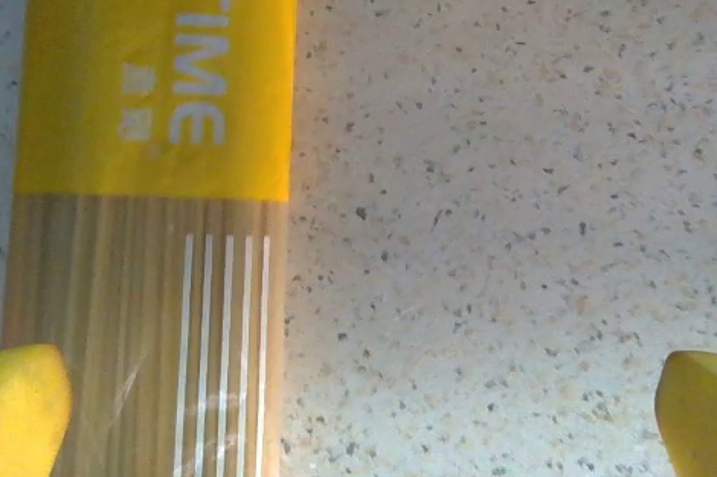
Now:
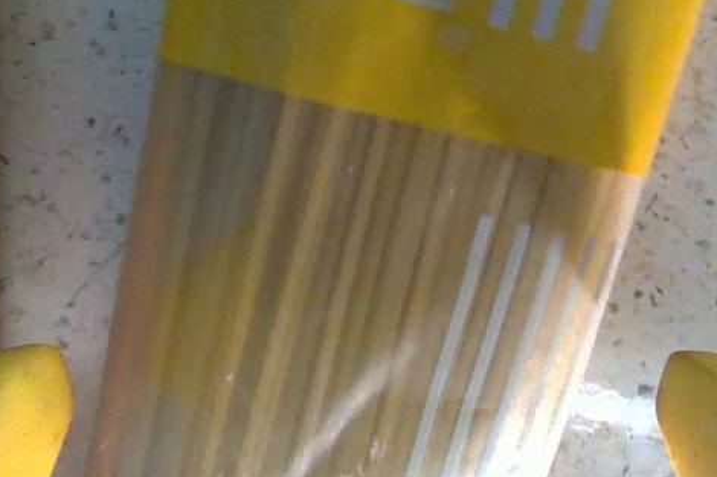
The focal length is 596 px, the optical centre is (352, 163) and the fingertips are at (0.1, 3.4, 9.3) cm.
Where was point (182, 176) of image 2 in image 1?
[30, 253]
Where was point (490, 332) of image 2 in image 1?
[205, 296]
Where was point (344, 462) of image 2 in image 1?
[141, 395]
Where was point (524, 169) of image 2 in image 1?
[205, 206]
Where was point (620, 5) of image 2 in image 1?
[229, 121]
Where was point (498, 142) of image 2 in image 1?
[188, 195]
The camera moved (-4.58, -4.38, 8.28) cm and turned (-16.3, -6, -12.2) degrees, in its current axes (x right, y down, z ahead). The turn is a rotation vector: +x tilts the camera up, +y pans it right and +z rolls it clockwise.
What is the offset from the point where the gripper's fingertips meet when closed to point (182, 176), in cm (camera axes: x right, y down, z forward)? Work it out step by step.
In image 1: (30, 253)
Lens distortion: small
Corrected for the turn = (30, 253) rotated by (16.3, 6, 12.2) degrees = (109, 22)
Disparity in y = 22 − 176 = -154 px
Pixels from centre = 22 − 163 = -141 px
Depth = (focal length × move down − pixels from centre × move ahead) / disparity = (596 × (-4.38) − (-141) × 8.28) / (-154) = (-2610.48 − (-1167.48)) / (-154) = -1443 / (-154) = 9.4 cm
Right of the camera = (x − centre x) × depth / focal length = (182 − 352) × 9.4 / 596 = -2.7 cm
Down from the camera = (y − centre y) × depth / focal length = (176 − 163) × 9.4 / 596 = 0.2 cm
Offset = (right, down, depth) − fingertips = (-2.7, 0.2, 9.4) − (0.1, 3.4, 9.3) = (-2.8, -3.2, 0.1) cm
Between the fingers? no
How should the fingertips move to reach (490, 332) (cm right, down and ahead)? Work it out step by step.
In image 1: (205, 296)
Lens distortion: small
Corrected for the turn = (205, 296) rotated by (16.3, 6, 12.2) degrees = (265, 98)
Disparity in y = 98 − 332 = -234 px
Pixels from centre = 98 − 163 = -65 px
Depth = (focal length × move down − pixels from centre × move ahead) / disparity = (596 × (-4.38) − (-65) × 8.28) / (-234) = (-2610.48 − (-538.2)) / (-234) = -2072.28 / (-234) = 8.9 cm
Right of the camera = (x − centre x) × depth / focal length = (490 − 352) × 8.9 / 596 = 2.1 cm
Down from the camera = (y − centre y) × depth / focal length = (332 − 163) × 8.9 / 596 = 2.5 cm
Offset = (right, down, depth) − fingertips = (2.1, 2.5, 8.9) − (0.1, 3.4, 9.3) = (2.0, -0.9, -0.4) cm
Between the fingers? yes
